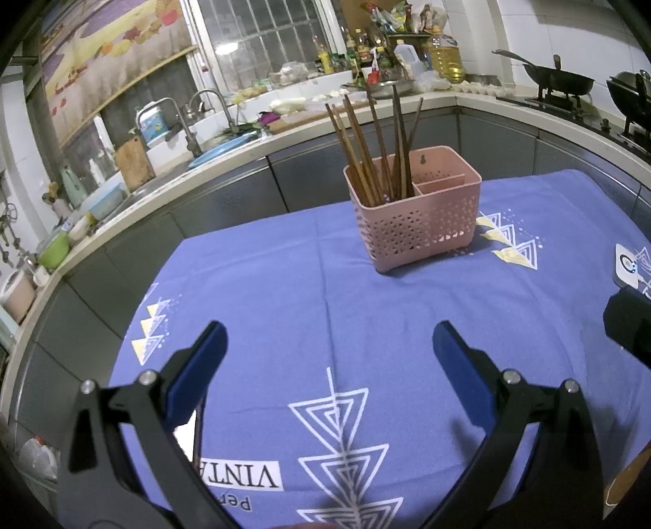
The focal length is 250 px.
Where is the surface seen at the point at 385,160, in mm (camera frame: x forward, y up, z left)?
(311, 129, -75)

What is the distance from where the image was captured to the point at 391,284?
31.1 centimetres

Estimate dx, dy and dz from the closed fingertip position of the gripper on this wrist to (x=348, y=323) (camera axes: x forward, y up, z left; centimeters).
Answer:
(15.4, -4.2, -2.2)

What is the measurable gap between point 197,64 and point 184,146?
1.485 feet

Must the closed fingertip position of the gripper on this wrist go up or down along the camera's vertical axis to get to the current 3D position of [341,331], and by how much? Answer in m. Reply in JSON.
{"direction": "down", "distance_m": 0.050}

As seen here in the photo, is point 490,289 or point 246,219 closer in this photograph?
point 490,289

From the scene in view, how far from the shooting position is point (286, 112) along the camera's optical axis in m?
0.981

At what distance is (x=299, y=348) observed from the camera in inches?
10.82

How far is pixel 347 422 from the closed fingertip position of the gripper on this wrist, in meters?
0.144

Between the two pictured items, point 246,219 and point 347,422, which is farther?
point 246,219

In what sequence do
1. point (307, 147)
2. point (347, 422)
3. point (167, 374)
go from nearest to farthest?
1. point (167, 374)
2. point (347, 422)
3. point (307, 147)

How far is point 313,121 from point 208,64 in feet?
2.609

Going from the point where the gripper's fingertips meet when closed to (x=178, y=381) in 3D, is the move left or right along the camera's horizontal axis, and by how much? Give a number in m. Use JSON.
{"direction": "left", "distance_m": 0.050}

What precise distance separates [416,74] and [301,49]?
27.10 inches

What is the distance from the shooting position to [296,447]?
0.630 feet

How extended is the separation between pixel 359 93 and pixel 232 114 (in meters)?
0.628

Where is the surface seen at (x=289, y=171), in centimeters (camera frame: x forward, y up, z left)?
(75.9, 27.2, 12.6)

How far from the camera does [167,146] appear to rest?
988mm

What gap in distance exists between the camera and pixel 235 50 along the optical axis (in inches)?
37.76

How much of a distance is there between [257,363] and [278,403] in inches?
2.26

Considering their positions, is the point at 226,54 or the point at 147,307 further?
the point at 226,54

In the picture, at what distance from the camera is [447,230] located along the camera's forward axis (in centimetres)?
29.7

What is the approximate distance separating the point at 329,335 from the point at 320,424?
10.3cm

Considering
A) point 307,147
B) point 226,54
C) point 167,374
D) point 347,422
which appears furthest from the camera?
point 226,54

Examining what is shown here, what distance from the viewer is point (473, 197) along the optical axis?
269 mm

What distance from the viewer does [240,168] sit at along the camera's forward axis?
27.92 inches

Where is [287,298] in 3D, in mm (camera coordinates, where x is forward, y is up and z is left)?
(335, -56, 56)
